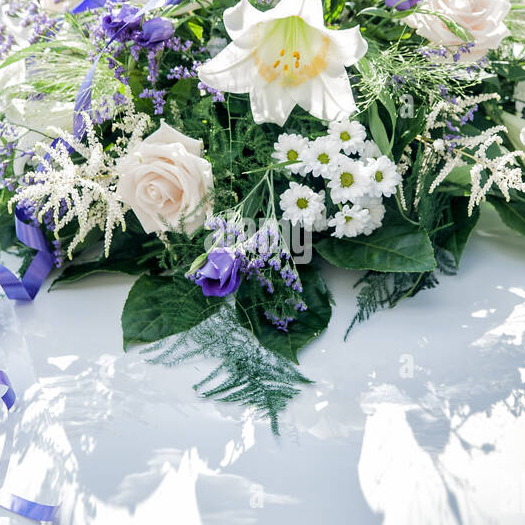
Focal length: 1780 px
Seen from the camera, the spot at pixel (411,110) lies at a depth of 163.2 cm.
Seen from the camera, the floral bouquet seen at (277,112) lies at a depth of 154.6 cm.
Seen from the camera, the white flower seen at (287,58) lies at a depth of 154.1 cm.
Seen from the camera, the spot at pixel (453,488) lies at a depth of 138.7 cm.
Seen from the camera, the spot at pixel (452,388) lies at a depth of 146.2 cm.
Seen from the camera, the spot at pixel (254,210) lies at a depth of 158.4 cm.
